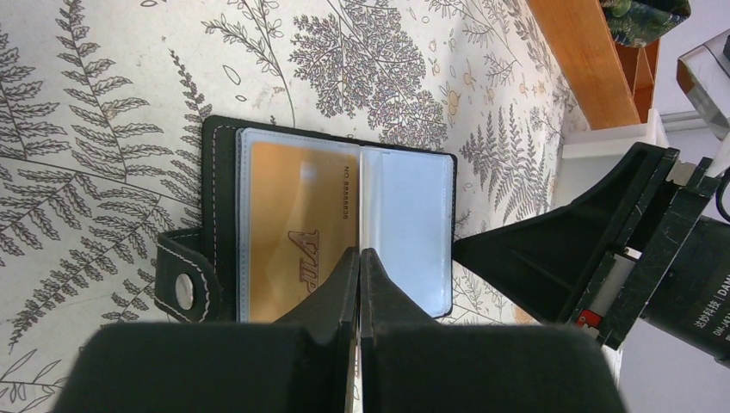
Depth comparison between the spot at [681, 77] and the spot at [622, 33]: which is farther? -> The farther one is the spot at [622, 33].
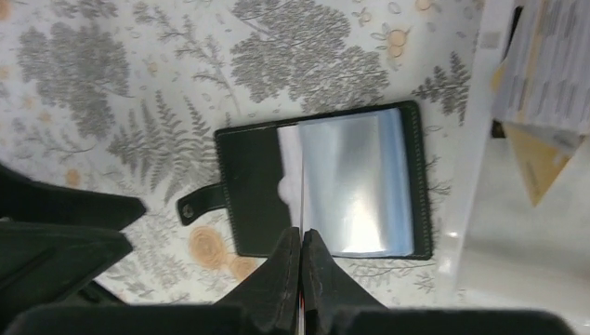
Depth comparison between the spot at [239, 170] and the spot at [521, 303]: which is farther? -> The farther one is the spot at [239, 170].
